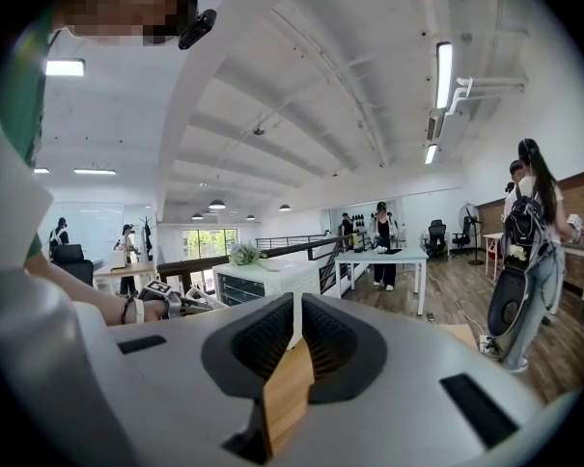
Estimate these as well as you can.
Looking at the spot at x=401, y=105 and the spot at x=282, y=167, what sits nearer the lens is the spot at x=401, y=105.
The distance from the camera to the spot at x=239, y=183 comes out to 6.0 m.
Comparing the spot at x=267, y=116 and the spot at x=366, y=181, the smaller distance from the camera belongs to the spot at x=267, y=116.
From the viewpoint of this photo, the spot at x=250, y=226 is 6.9 m away.
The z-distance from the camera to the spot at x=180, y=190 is 5.3 m.
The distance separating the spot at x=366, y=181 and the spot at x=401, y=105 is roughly 3.4 m.
